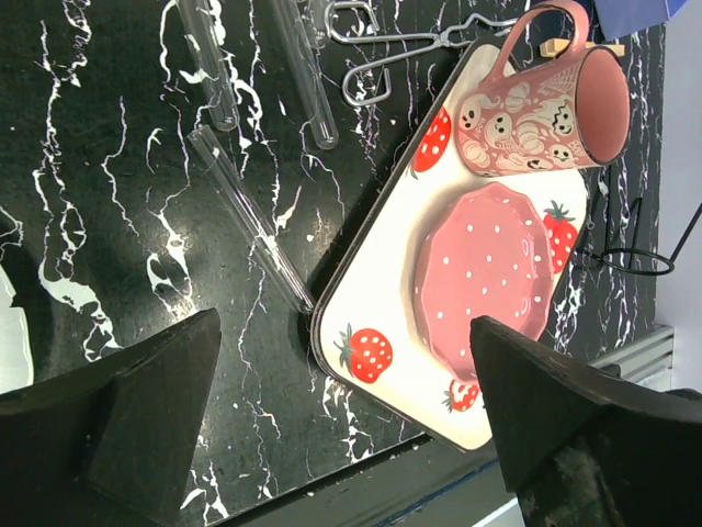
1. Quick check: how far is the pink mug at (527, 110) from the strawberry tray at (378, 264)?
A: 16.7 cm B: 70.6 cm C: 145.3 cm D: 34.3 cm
A: 16.7 cm
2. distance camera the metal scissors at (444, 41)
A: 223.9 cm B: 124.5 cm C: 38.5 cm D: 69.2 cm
C: 38.5 cm
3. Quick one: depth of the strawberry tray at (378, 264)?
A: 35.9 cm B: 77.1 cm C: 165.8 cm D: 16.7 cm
A: 35.9 cm
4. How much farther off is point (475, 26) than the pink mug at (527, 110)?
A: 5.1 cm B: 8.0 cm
B: 8.0 cm
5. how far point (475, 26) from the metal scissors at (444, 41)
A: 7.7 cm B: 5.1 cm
B: 5.1 cm
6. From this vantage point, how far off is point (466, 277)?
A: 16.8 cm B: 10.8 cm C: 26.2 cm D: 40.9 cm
D: 40.9 cm
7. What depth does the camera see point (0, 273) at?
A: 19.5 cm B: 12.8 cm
A: 19.5 cm
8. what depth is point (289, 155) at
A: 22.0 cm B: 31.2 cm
B: 31.2 cm
